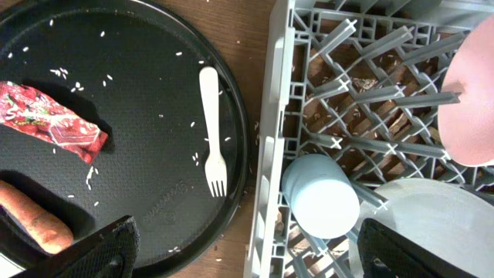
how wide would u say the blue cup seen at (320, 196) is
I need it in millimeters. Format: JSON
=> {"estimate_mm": 58}
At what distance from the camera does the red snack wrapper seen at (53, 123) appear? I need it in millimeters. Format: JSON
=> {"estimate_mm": 299}
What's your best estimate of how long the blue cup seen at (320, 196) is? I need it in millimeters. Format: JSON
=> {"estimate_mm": 97}
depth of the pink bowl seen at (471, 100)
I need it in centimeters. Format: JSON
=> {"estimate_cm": 22.4}
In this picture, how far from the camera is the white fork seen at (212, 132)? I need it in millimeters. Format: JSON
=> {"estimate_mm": 307}
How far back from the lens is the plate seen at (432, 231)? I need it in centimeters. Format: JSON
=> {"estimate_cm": 24.8}
